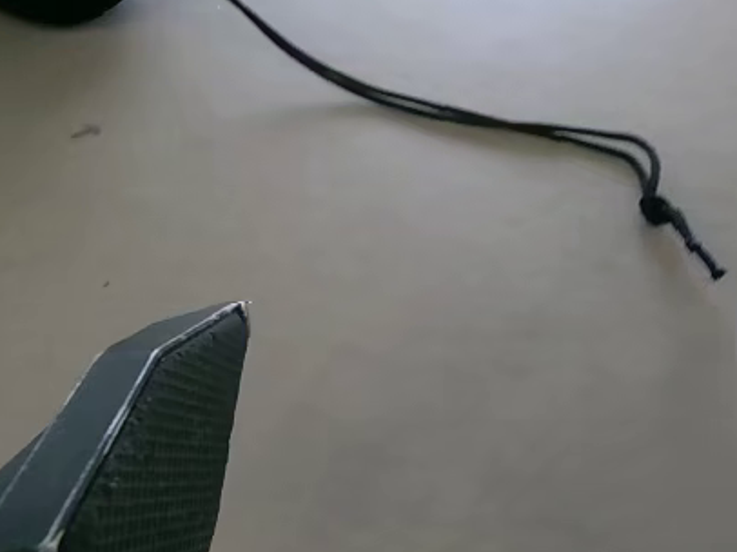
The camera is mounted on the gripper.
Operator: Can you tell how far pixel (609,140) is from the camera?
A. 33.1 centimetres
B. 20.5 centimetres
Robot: B
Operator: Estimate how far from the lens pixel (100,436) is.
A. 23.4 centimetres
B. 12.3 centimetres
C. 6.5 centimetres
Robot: C
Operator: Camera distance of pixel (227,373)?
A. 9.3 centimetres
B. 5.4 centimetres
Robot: A
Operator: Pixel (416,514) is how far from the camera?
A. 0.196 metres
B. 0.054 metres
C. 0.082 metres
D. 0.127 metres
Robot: D
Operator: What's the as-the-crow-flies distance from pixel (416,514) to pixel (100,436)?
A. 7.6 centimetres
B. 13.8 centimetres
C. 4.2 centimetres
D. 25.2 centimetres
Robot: A
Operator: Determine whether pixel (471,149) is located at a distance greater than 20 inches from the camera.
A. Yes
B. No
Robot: B
